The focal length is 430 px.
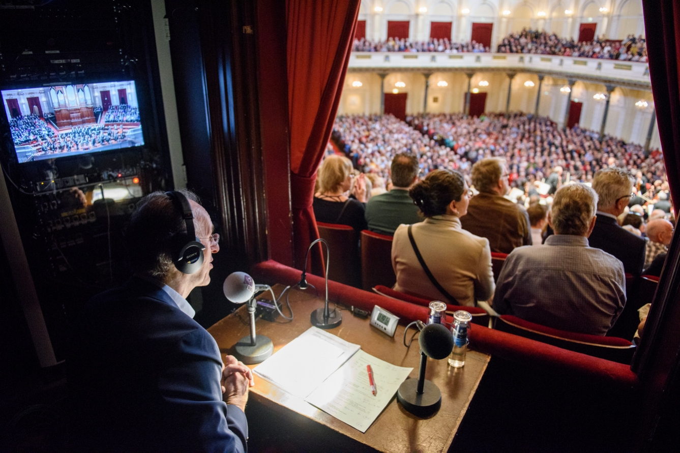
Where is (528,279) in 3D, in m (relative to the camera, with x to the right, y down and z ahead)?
(0.82, 0.23, 1.88)

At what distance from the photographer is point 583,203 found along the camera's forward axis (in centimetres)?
185

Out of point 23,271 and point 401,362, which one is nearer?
point 401,362

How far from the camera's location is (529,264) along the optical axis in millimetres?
1882

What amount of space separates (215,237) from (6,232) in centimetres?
131

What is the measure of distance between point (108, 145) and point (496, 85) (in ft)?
71.9

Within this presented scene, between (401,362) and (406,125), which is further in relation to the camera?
(406,125)

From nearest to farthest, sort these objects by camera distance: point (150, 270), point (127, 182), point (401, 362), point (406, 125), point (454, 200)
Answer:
point (150, 270) < point (401, 362) < point (454, 200) < point (127, 182) < point (406, 125)

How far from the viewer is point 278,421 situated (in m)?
1.91

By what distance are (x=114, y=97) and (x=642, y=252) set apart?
9.45ft

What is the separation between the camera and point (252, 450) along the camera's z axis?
1834 mm

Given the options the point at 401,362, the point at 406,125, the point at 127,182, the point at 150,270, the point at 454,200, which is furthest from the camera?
the point at 406,125

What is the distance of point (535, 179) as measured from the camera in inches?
375

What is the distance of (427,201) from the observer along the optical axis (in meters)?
2.06

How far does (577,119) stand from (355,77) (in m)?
9.43

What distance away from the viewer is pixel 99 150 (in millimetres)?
2285

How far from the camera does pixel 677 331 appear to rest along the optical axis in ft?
4.53

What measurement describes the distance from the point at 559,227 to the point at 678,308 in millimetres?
576

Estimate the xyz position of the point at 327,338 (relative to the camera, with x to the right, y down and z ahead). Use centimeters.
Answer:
(-5, 46, 177)

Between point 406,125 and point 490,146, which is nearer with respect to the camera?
point 490,146

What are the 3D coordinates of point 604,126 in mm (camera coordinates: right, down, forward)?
(9702, -3650, 15812)

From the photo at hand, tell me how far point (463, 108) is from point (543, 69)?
4333 millimetres

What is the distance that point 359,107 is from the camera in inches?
792
